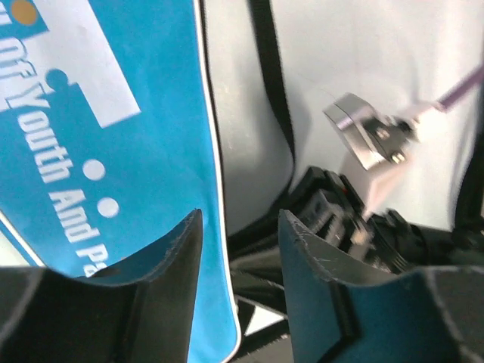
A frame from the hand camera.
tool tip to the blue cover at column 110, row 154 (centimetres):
9.5
